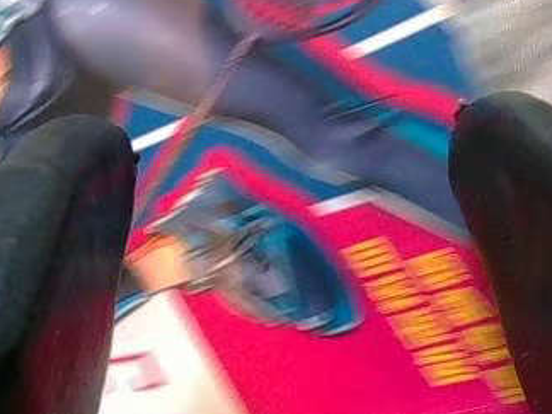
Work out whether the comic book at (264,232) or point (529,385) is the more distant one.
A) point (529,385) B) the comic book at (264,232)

B) the comic book at (264,232)

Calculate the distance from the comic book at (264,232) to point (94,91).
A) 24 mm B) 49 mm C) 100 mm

B) 49 mm

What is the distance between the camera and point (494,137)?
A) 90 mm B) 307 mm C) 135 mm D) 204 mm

A) 90 mm

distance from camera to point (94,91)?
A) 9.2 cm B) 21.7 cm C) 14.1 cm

C) 14.1 cm

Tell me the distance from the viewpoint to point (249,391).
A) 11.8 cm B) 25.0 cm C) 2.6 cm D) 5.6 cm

A) 11.8 cm

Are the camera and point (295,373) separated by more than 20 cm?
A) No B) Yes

A) No

